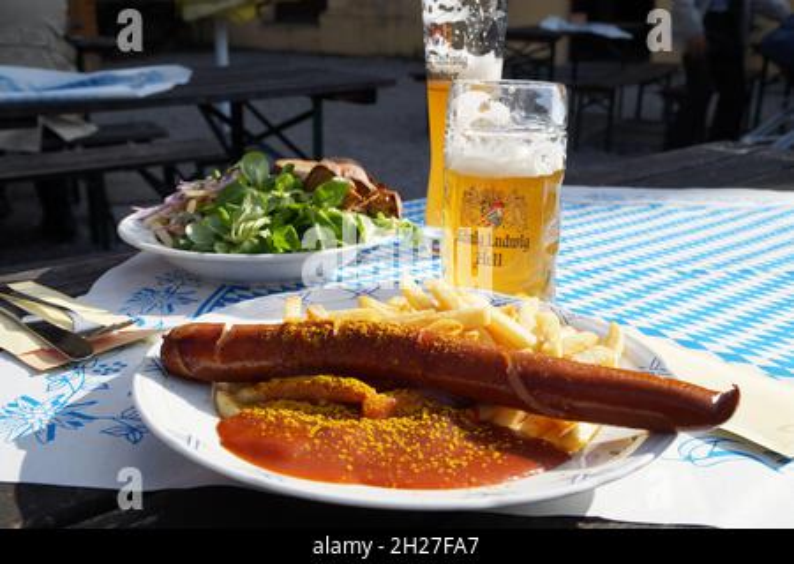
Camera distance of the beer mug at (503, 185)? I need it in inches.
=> 35.2 inches
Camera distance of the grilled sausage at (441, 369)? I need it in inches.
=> 26.9 inches
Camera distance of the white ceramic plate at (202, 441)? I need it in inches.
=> 26.1 inches
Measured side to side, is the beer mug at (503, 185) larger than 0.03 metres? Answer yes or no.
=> yes
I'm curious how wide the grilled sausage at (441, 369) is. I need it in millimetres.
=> 28 millimetres
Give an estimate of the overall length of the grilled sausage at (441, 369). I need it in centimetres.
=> 30.2 centimetres
